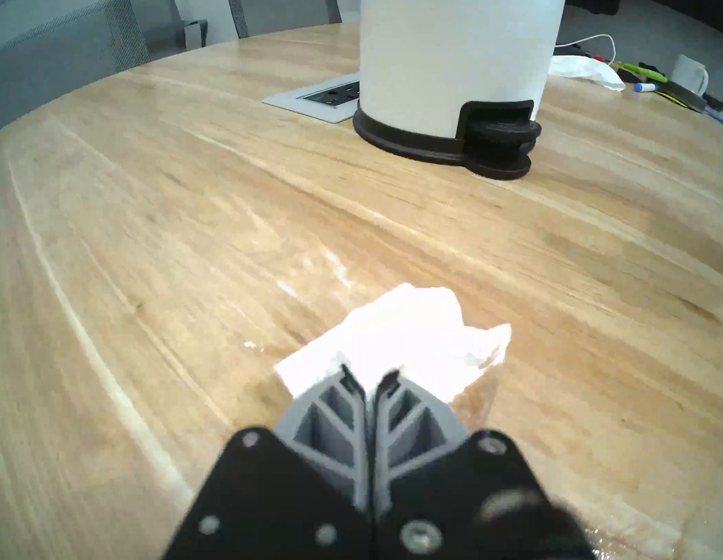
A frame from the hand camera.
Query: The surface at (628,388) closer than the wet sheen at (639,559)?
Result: no
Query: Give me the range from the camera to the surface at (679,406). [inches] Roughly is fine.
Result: 5 in
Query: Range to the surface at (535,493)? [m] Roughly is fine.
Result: 0.06 m
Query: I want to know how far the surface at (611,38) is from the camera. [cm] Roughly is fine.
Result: 74 cm
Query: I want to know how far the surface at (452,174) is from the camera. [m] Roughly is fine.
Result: 0.26 m
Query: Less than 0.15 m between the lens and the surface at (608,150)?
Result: no
